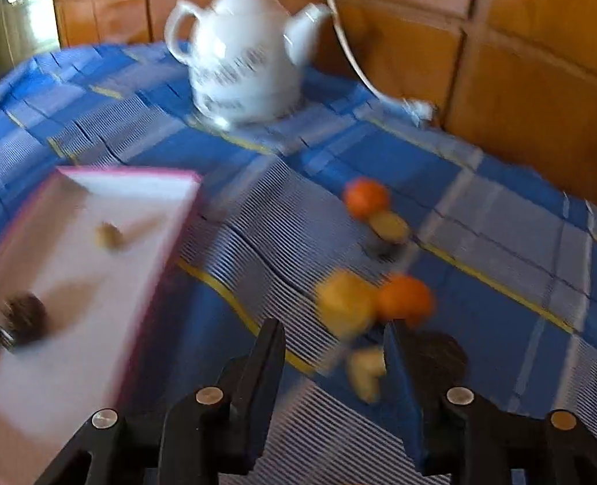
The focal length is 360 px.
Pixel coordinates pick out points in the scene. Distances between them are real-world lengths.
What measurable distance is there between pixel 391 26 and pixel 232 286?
0.411 m

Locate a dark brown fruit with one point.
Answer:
[22, 314]

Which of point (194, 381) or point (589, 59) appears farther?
point (589, 59)

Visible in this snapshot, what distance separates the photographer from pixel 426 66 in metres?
0.426

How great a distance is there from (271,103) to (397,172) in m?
0.179

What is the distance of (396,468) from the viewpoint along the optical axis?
0.581ft

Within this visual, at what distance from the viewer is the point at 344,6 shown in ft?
1.441

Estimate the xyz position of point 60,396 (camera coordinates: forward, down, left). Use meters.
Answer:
(0.192, 0.108, 0.170)

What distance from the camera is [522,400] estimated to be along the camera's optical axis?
0.202m

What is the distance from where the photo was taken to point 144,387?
0.668 feet

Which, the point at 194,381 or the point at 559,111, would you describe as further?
the point at 559,111

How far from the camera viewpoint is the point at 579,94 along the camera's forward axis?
1.003 ft

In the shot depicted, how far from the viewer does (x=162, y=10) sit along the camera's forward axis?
26.37 inches

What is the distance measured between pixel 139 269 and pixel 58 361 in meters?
0.102

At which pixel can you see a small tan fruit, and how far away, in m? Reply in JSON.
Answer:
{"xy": [109, 236], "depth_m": 0.280}

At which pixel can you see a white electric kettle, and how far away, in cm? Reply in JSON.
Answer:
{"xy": [243, 70], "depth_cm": 37.4}

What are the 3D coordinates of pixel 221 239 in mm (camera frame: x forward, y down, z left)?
(277, -2, 61)

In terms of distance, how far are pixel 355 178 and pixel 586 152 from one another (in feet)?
1.042

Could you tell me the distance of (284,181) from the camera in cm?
34.4

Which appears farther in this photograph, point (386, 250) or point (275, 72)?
point (275, 72)
